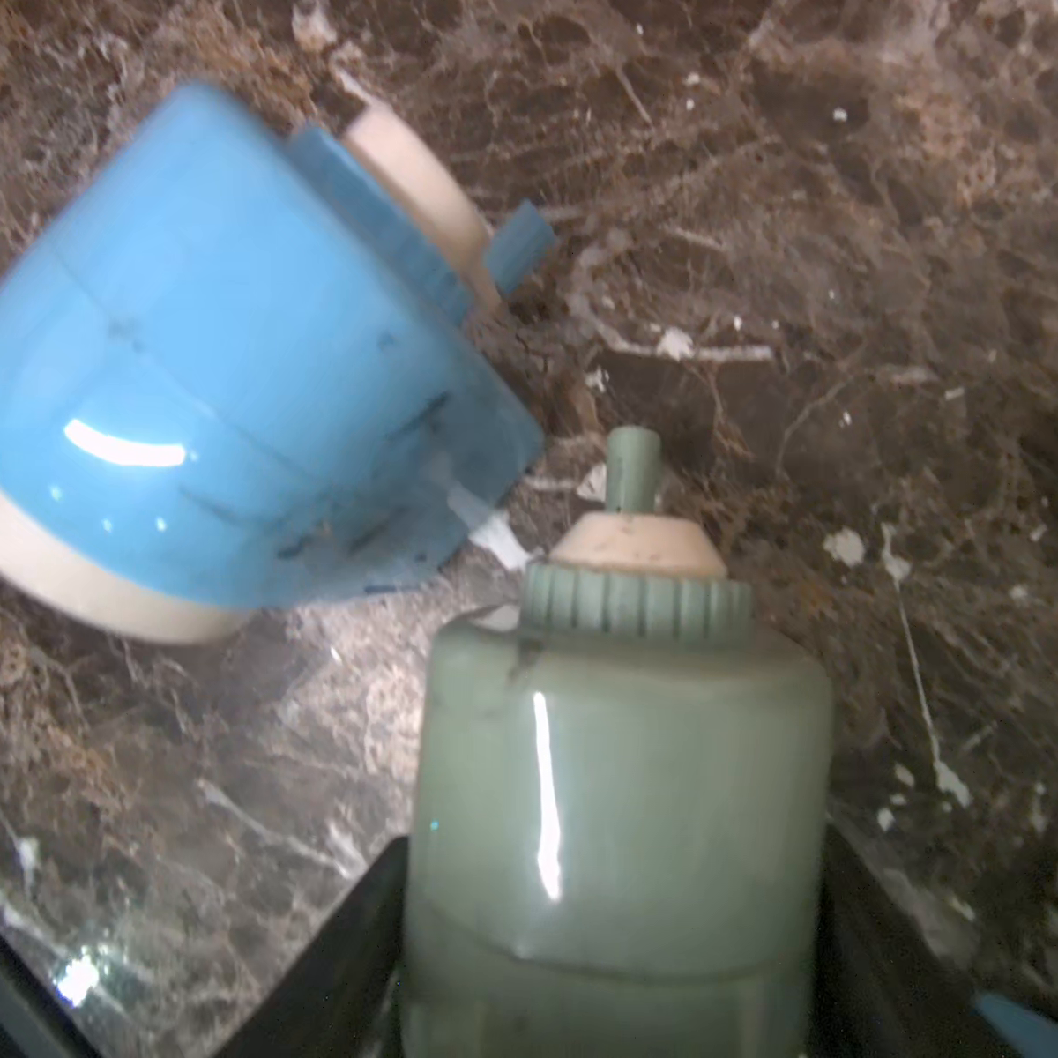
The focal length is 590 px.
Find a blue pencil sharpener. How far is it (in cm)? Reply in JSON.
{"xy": [236, 428], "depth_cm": 7.7}
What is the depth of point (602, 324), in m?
0.156
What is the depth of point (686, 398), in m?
0.152
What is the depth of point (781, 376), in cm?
15.0
